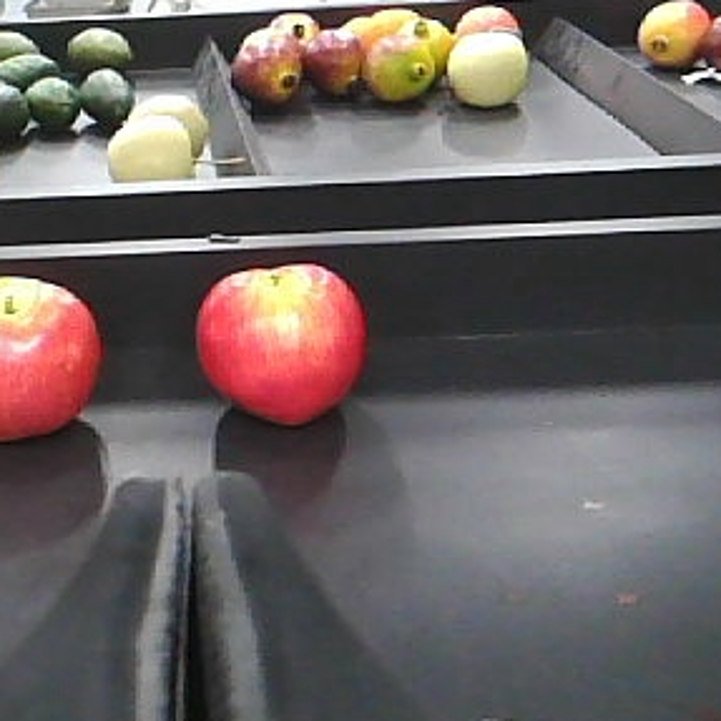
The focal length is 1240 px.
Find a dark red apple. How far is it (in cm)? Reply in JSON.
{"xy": [282, 340], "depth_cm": 69.1}
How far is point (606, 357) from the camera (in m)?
0.785
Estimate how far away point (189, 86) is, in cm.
150.8
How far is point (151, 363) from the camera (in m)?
0.817
